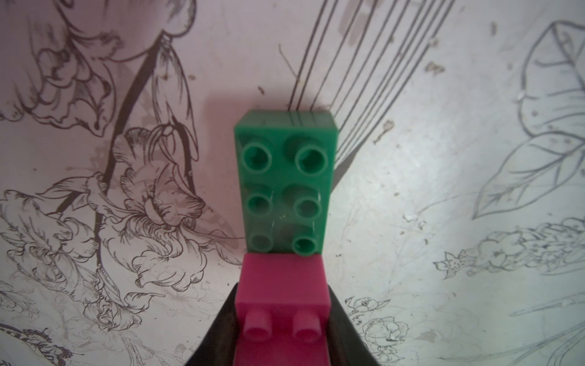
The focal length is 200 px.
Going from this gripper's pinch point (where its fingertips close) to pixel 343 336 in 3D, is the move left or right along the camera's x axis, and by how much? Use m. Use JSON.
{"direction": "right", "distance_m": 0.019}

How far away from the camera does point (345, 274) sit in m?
0.11

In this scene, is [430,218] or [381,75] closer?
[381,75]

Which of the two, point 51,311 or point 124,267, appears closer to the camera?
point 124,267

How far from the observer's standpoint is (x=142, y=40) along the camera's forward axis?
7.1cm

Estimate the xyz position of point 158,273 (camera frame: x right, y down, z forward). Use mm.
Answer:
(-80, 57, 132)

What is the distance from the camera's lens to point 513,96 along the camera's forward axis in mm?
67

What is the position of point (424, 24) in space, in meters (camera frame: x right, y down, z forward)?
(0.043, -0.043, 0.061)

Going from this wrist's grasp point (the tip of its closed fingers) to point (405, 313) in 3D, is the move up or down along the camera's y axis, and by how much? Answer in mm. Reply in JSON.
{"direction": "down", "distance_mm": 26}

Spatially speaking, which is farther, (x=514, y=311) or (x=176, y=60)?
(x=514, y=311)

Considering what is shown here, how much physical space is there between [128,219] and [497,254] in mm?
188

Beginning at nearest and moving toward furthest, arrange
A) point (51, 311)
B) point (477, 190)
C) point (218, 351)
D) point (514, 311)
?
point (218, 351) → point (477, 190) → point (514, 311) → point (51, 311)

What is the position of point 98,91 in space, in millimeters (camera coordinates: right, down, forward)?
(-73, -33, 81)

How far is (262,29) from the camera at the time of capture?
0.07m

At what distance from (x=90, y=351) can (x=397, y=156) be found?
31.4 centimetres

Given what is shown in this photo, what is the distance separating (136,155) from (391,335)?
181 millimetres

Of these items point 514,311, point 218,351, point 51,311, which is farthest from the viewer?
point 51,311

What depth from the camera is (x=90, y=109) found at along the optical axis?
0.09m

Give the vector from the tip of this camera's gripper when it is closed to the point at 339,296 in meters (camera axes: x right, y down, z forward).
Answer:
(0.034, 0.016, 0.029)

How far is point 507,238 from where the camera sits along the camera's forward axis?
3.65 inches

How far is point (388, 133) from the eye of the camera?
3.03 inches

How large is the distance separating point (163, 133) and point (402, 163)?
0.324 ft

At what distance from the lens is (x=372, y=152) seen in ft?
0.27

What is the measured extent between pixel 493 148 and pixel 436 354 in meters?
0.14

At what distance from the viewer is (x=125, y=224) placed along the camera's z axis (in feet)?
0.38

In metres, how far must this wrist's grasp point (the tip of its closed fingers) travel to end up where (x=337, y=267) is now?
0.04

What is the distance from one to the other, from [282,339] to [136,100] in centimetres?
10.0
